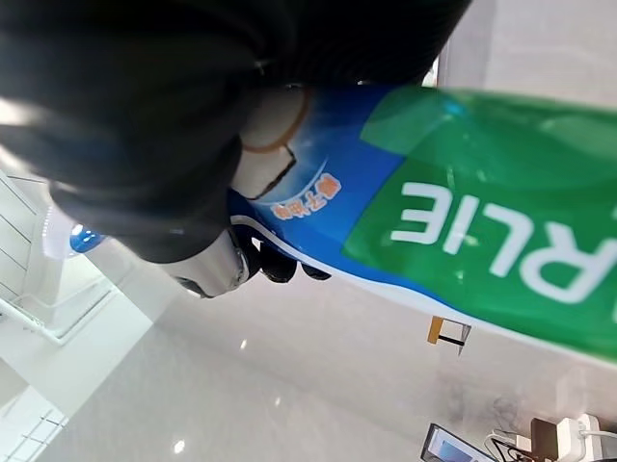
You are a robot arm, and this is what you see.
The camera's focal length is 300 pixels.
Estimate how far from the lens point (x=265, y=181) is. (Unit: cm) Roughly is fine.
9 centimetres
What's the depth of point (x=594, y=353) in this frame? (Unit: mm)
79 millimetres
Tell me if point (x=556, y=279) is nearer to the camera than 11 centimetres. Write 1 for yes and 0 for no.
1
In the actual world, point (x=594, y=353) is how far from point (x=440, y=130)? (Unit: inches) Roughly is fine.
3 inches
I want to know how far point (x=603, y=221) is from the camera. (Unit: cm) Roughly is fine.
6 centimetres
